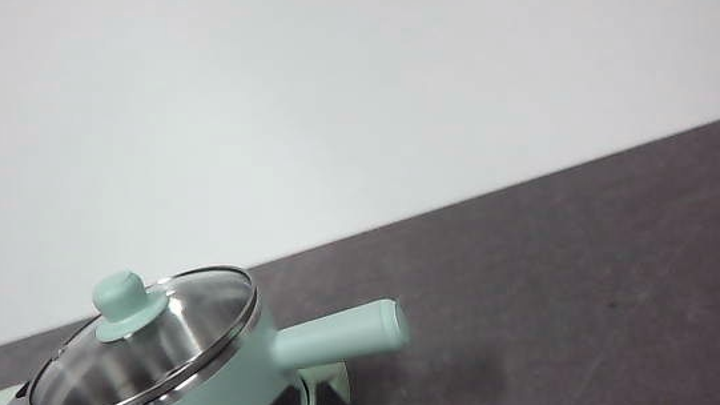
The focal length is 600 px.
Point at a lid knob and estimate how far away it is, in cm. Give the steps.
Location: (124, 303)
Opposite edges: (110, 275), (138, 330)
Span in the image = sqrt((138 - 110)^2 + (330 - 275)^2) = 62 px
True span: about 4.0 cm
Distance from the camera = focal length * true span / span in the image = 600 * 4.0 / 62 = 38.7 cm
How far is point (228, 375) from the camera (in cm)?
33.8
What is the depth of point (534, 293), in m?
0.510
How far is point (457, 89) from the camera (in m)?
0.690
